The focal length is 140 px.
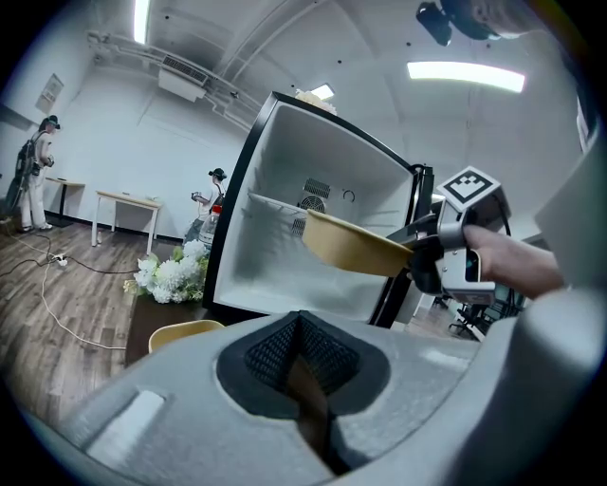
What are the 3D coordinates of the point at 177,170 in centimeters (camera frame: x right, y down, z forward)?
(-242.1, -140.0, 215.0)

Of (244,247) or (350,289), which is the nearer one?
(244,247)

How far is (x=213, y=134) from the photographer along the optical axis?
2.375 metres

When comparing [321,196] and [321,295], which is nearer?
[321,295]

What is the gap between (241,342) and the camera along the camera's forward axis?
6.3cm

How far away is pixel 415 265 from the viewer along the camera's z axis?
18.0 centimetres

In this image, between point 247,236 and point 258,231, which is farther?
point 258,231

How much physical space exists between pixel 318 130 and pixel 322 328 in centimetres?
36.7

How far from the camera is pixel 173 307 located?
0.229m

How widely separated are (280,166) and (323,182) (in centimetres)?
16.1

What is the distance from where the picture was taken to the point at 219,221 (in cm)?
23.1

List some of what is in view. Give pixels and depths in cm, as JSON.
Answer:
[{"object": "container", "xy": [357, 250], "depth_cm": 15.4}]

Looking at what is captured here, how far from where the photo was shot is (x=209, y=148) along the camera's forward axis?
2410 mm

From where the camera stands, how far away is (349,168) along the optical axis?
0.398 m

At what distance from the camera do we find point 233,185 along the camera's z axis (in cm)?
22.8

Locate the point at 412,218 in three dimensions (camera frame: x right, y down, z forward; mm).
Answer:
(291, -58, 317)

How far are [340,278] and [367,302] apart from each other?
0.532 ft

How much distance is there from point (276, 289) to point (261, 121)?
0.391 metres
